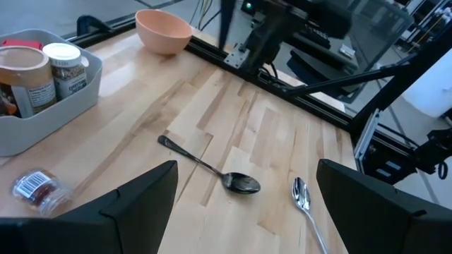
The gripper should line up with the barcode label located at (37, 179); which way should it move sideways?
left
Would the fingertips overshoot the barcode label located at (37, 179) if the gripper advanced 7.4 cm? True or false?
False.
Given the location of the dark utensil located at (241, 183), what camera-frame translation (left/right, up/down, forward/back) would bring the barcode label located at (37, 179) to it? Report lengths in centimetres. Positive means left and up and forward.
[-24.6, -3.5, 12.7]
